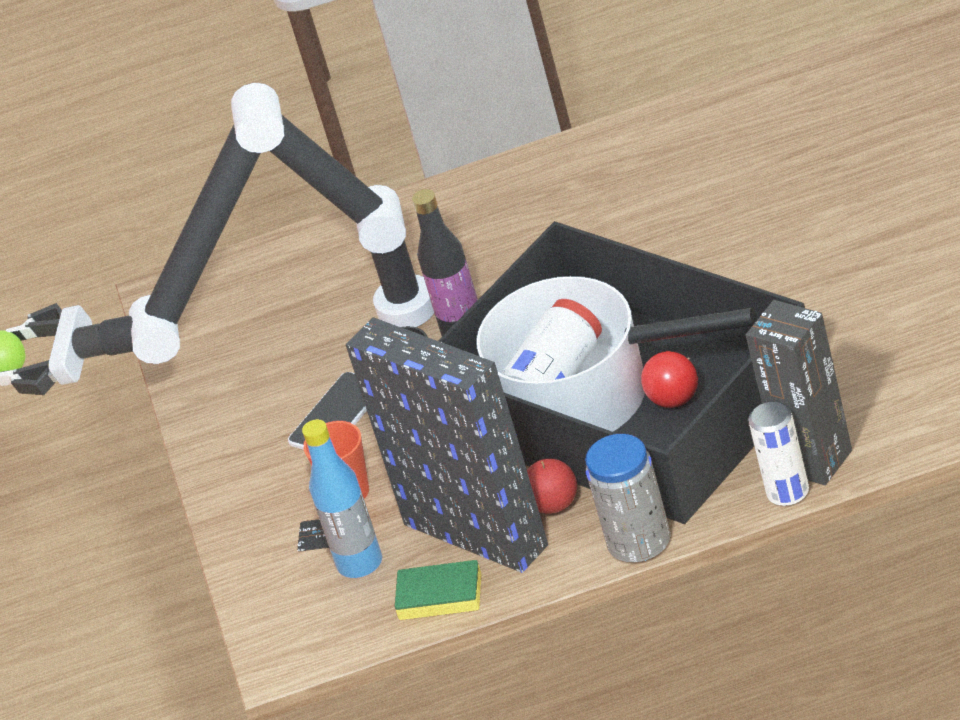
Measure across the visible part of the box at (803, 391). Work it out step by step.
Actual size ≈ 9.5 cm
Edge pixels: (761, 401), (837, 384)
Apparent size = √((837 - 761)² + (401 - 384)²) = 78 px
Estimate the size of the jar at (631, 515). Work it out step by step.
Actual size ≈ 16.5 cm
Edge pixels: (610, 435), (644, 560)
Apparent size = √((644 - 610)² + (560 - 435)²) = 130 px
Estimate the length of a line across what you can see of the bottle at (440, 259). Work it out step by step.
Actual size ≈ 5.8 cm
Edge pixels: (420, 266), (463, 253)
Apparent size = √((463 - 420)² + (266 - 253)²) = 45 px
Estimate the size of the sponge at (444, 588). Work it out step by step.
Actual size ≈ 10.7 cm
Edge pixels: (395, 595), (480, 584)
Apparent size = √((480 - 395)² + (595 - 584)²) = 86 px
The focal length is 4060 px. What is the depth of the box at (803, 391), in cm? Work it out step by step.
Distance = focal length × actual size / apparent size = 4060 × 9.5 / 78 = 494.5 cm
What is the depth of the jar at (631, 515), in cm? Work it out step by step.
Distance = focal length × actual size / apparent size = 4060 × 16.5 / 130 = 515.3 cm
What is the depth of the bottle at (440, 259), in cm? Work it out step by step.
Distance = focal length × actual size / apparent size = 4060 × 5.8 / 45 = 523.3 cm
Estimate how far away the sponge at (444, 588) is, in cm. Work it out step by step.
Distance = focal length × actual size / apparent size = 4060 × 10.7 / 86 = 505.1 cm
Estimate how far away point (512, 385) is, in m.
5.103
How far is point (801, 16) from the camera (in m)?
7.127
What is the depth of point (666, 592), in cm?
614.1
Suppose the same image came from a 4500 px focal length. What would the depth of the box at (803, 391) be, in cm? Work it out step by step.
Distance = focal length × actual size / apparent size = 4500 × 9.5 / 78 = 548.1 cm
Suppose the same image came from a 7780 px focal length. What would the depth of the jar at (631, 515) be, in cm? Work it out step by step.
Distance = focal length × actual size / apparent size = 7780 × 16.5 / 130 = 987.5 cm
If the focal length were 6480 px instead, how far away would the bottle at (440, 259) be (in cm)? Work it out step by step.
Distance = focal length × actual size / apparent size = 6480 × 5.8 / 45 = 835.2 cm
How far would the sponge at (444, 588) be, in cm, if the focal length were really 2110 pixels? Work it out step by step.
Distance = focal length × actual size / apparent size = 2110 × 10.7 / 86 = 262.5 cm
